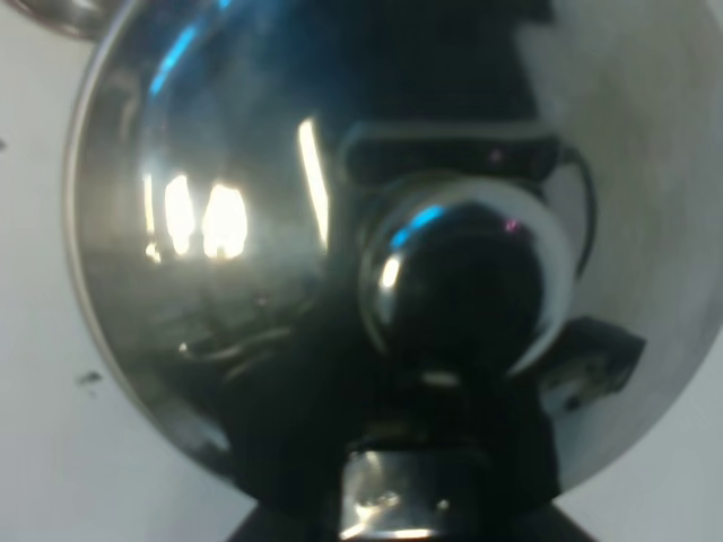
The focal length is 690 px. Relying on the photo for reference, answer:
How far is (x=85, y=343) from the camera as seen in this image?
245mm

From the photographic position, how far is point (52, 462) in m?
0.249

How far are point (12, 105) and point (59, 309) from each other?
69 millimetres

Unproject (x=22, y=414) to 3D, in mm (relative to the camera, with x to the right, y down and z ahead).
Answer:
(-118, 49, 240)

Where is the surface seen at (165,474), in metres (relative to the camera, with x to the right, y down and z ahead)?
(-0.078, 0.079, 0.271)

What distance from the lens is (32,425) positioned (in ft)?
0.795

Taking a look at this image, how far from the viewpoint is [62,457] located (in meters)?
0.250

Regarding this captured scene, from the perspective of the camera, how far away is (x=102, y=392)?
252mm

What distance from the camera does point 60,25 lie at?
0.219 metres

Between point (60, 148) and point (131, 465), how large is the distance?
120 millimetres

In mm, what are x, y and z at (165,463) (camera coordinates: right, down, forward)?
(-77, 75, 271)

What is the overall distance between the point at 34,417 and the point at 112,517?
2.06 inches

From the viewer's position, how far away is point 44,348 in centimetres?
23.9

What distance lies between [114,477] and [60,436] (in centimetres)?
2.7

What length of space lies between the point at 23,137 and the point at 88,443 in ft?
0.363

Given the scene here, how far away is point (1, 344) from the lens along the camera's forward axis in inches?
9.12

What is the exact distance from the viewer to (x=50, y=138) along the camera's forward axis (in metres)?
0.225
